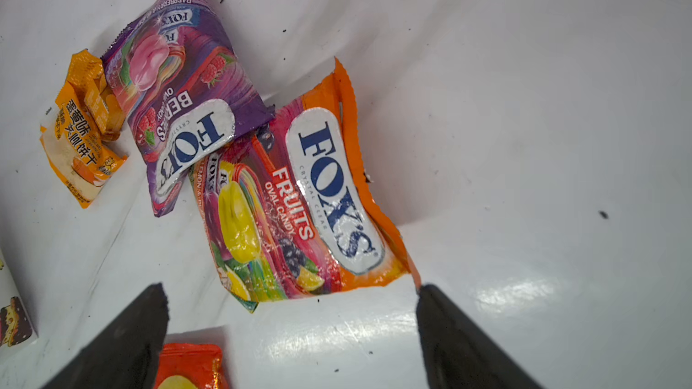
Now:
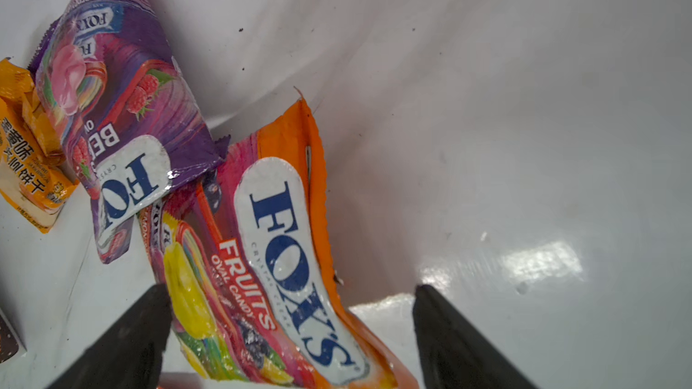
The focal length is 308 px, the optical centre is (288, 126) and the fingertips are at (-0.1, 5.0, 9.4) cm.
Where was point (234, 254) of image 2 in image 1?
[285, 178]
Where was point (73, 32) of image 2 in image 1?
[158, 26]
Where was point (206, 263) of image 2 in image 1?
[260, 191]
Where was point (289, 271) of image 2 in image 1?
[328, 182]
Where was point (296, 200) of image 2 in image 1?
[334, 133]
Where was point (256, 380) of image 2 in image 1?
[291, 294]
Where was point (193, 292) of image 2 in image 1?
[245, 219]
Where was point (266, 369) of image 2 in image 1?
[301, 278]
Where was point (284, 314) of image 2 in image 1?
[322, 218]
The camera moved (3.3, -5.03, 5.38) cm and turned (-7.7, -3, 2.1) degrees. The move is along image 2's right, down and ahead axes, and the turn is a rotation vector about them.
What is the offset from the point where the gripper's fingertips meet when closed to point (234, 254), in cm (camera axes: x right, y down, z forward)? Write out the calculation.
Match in image 1: (285, 178)
Lens distortion: small
Corrected for the turn = (285, 178) rotated by (7.7, 3, -2.1) degrees = (302, 136)
Shift in y = 136 - 254 = -118 px
Pixels from centre = 136 - 126 = 10 px
Depth = (focal length × move down - pixels from centre × move ahead) / shift = (308 × (-5.03) - 10 × 5.38) / (-118) = (-1549.24 - 53.8) / (-118) = -1603.04 / (-118) = 13.6 cm
Right of the camera ≈ -2.4 cm
Down from the camera ≈ 5.3 cm
From the fingertips = (right, down, depth) - fingertips = (-2.4, 5.3, 13.6) - (-0.1, 5.0, 9.4) = (-2.3, 0.3, 4.2) cm
Between the fingers? no
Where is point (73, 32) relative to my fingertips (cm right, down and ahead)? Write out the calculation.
Match in image 1: (158, 26)
Lens distortion: small
Corrected for the turn = (158, 26) rotated by (7.7, 3, -2.1) degrees = (166, -15)
Shift in x = 166 - 73 = 93 px
Pixels from centre = 166 - 288 = -122 px
Depth = (focal length × move right - pixels from centre × move ahead) / shift = (308 × 3.3 - (-122) × 5.38) / 93 = (1016.4 - (-656.36)) / 93 = 1672.76 / 93 = 18.0 cm
Right of the camera ≈ -12.5 cm
Down from the camera ≈ -5.2 cm
From the fingertips = (right, down, depth) - fingertips = (-12.5, -5.2, 18.0) - (-0.1, 5.0, 9.4) = (-12.4, -10.2, 8.6) cm
Between the fingers? no
